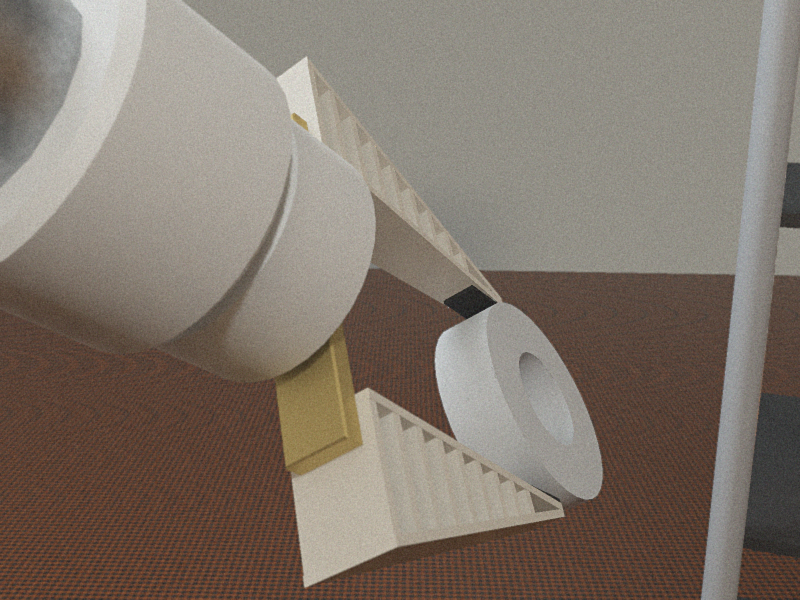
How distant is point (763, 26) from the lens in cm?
53.8

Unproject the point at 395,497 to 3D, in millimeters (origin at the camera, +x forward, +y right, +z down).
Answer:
(204, -1, 42)

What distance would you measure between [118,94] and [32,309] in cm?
4.4

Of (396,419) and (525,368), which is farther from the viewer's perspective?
(525,368)

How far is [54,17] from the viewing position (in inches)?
6.26

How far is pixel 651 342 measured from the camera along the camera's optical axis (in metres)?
3.172

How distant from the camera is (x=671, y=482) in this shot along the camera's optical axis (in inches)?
84.57

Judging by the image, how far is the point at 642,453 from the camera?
2.300 m

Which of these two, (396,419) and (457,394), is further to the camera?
(457,394)

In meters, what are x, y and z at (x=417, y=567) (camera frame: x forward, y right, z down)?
(1.782, 0.032, 0.493)

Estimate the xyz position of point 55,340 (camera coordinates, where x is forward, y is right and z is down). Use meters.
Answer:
(3.099, -1.105, 0.130)

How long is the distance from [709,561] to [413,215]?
43.0 cm

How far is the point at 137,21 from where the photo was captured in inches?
6.22

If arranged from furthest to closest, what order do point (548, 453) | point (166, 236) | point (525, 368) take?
1. point (525, 368)
2. point (548, 453)
3. point (166, 236)

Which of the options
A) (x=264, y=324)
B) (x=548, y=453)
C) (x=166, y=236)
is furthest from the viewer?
(x=548, y=453)

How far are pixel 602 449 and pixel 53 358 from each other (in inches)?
65.30

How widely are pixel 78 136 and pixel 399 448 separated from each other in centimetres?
9.6

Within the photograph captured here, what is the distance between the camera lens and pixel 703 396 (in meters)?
2.685

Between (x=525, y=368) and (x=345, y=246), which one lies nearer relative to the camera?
(x=345, y=246)

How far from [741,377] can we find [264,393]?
7.103 feet

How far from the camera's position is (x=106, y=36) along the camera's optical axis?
0.517 ft

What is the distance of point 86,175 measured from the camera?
151 mm
